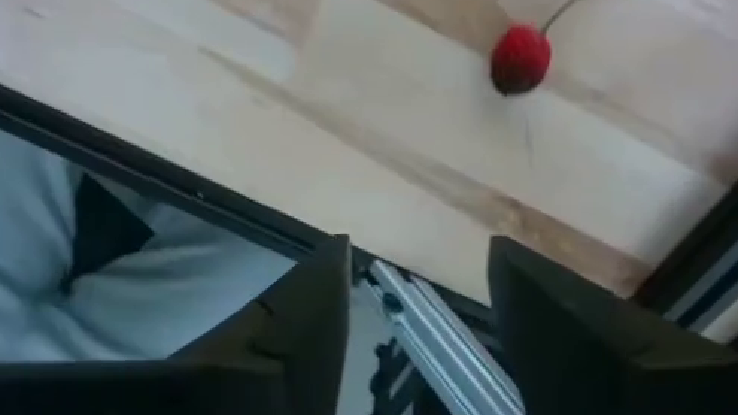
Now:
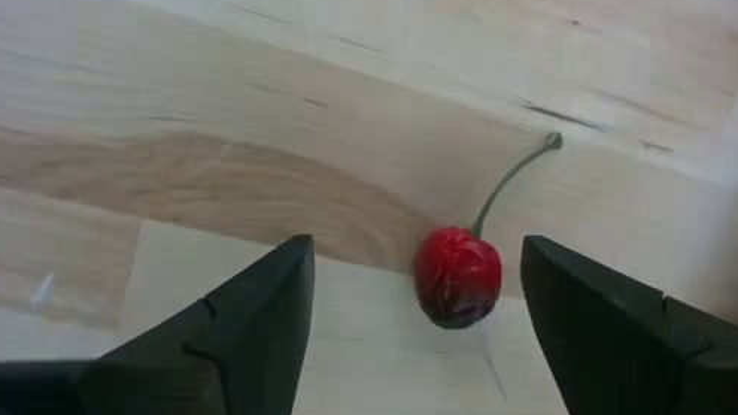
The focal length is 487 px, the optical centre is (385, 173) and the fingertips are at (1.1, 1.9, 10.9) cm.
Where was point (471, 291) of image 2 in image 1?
[525, 69]
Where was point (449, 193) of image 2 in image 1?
[530, 1]
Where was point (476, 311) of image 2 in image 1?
[526, 81]
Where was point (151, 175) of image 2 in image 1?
out of view
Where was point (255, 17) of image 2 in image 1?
out of view
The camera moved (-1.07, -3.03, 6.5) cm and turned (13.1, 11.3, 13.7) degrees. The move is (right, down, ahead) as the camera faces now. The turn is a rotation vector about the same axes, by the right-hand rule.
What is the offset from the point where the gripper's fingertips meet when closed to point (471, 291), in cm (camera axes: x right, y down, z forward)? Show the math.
In image 1: (525, 69)
Lens distortion: small
Corrected for the turn = (525, 69) rotated by (-13.1, -11.3, -13.7) degrees = (410, 165)
Shift in y = 165 - 291 = -126 px
Pixels from centre = 165 - 173 = -8 px
Depth = (focal length * move down - pixels from centre * move ahead) / shift = (487 * (-3.03) - (-8) * 6.5) / (-126) = (-1475.61 - (-52)) / (-126) = -1423.61 / (-126) = 11.3 cm
Right of the camera = (x - centre x) * depth / focal length = (471 - 385) * 11.3 / 487 = 2.0 cm
Down from the camera = (y - centre y) * depth / focal length = (291 - 173) * 11.3 / 487 = 2.7 cm
From the fingertips = (right, down, depth) - fingertips = (2.0, 2.7, 11.3) - (1.1, 1.9, 10.9) = (0.9, 0.8, 0.4) cm
Between the fingers? yes
